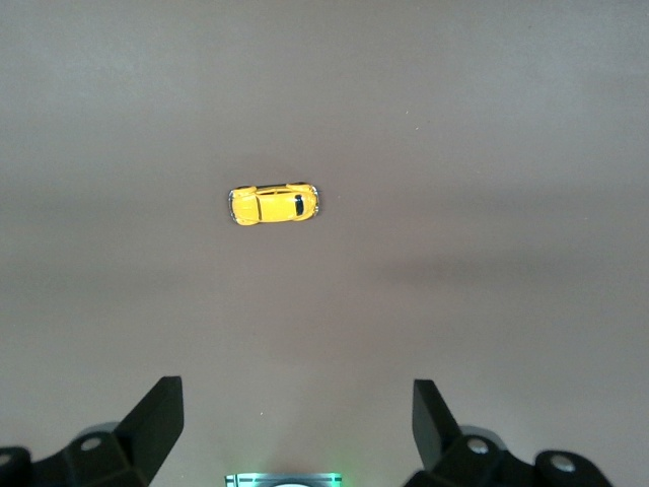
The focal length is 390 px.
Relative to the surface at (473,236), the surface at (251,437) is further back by 10.5 centimeters.
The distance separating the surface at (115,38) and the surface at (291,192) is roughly 26.4 centimeters.
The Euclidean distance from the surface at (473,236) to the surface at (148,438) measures 47.4 centimeters.
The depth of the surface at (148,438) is 12.2 centimeters.
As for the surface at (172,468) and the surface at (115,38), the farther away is the surface at (172,468).
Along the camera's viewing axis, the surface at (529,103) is 46.6 centimeters out.
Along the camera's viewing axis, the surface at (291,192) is 47.4 centimeters out.
